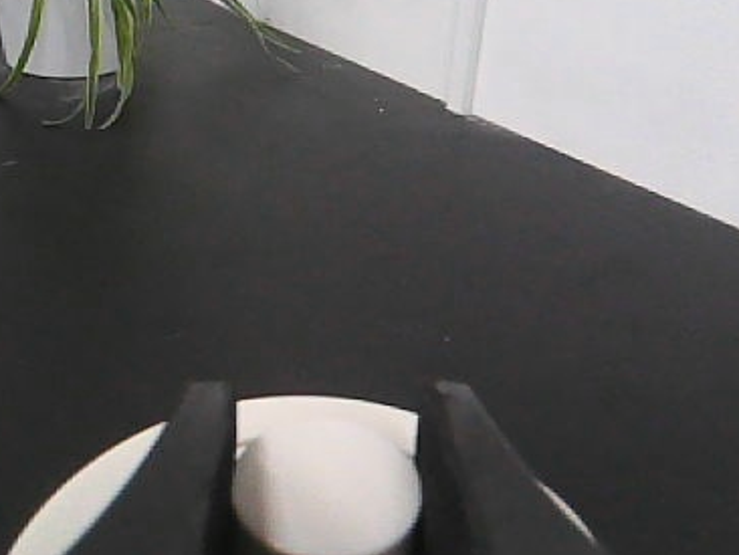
Measured from the camera, the farther of the surface at x=614, y=523 and the surface at x=507, y=346 is the surface at x=507, y=346.
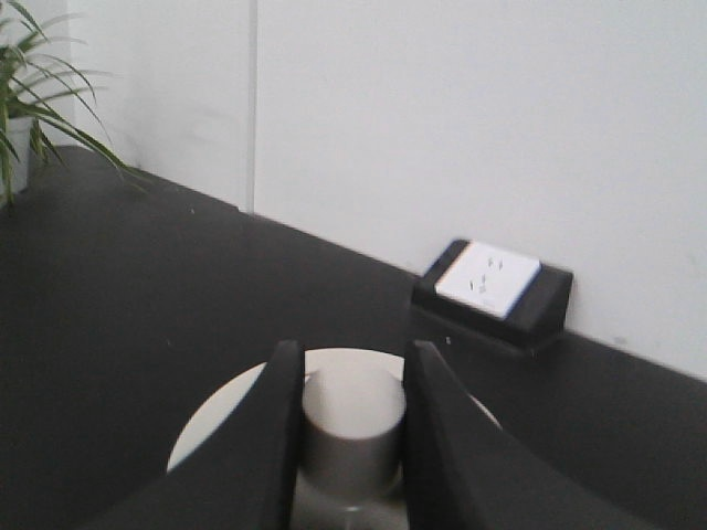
Measured from the camera, the farther of the surface at x=657, y=191 and the surface at x=35, y=195 is the surface at x=35, y=195.
